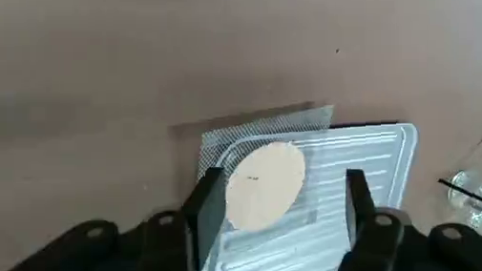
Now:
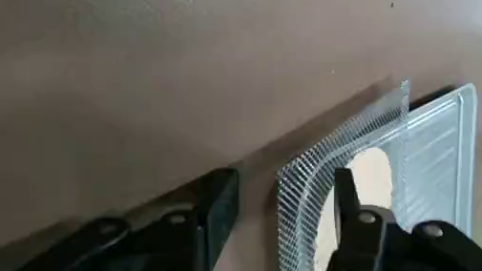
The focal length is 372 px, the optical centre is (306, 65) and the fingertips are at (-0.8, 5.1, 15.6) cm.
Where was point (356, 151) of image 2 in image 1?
[271, 141]
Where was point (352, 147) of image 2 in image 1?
[268, 138]
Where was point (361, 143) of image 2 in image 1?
[276, 138]
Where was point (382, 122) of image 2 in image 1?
[301, 129]
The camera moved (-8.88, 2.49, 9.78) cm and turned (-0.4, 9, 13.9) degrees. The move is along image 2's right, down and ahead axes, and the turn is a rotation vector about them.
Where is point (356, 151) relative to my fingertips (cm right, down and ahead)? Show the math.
In image 1: (271, 141)
Lens distortion: small
With the camera's turn undone = (271, 141) rotated by (0.4, -9, -13.9) degrees = (231, 154)
Shift in x = 231 - 356 = -125 px
Pixels from centre = 231 - 306 = -75 px
Depth = (focal length · move right - pixels from centre · move ahead) / shift = (372 · (-8.88) - (-75) · 9.78) / (-125) = (-3303.36 - (-733.5)) / (-125) = -2569.86 / (-125) = 20.6 cm
Right of the camera = (x - centre x) · depth / focal length = (356 - 306) · 20.6 / 372 = 2.8 cm
Down from the camera = (y - centre y) · depth / focal length = (151 - 65) · 20.6 / 372 = 4.8 cm
From the fingertips = (right, down, depth) - fingertips = (2.8, 4.8, 20.6) - (-0.8, 5.1, 15.6) = (3.6, -0.3, 5.0) cm
Between the fingers? no
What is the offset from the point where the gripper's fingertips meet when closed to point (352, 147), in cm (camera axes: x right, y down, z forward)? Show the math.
In image 1: (268, 138)
Lens distortion: small
With the camera's turn undone = (268, 138) rotated by (0.4, -9, -13.9) degrees = (227, 151)
Shift in x = 227 - 352 = -125 px
Pixels from centre = 227 - 306 = -79 px
Depth = (focal length · move right - pixels from centre · move ahead) / shift = (372 · (-8.88) - (-79) · 9.78) / (-125) = (-3303.36 - (-772.62)) / (-125) = -2530.74 / (-125) = 20.2 cm
Right of the camera = (x - centre x) · depth / focal length = (352 - 306) · 20.2 / 372 = 2.5 cm
Down from the camera = (y - centre y) · depth / focal length = (147 - 65) · 20.2 / 372 = 4.5 cm
From the fingertips = (right, down, depth) - fingertips = (2.5, 4.5, 20.2) - (-0.8, 5.1, 15.6) = (3.3, -0.6, 4.6) cm
Between the fingers? no
